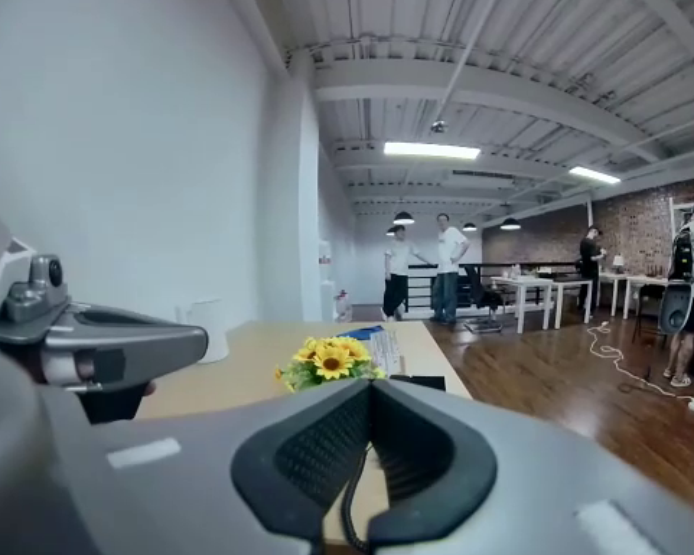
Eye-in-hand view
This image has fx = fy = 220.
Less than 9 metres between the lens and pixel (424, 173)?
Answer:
Yes
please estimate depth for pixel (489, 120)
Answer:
2.1 metres
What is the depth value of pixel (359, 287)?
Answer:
5.3 metres
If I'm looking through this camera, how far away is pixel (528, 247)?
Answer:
4.3 metres
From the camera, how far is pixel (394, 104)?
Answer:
2.2 metres
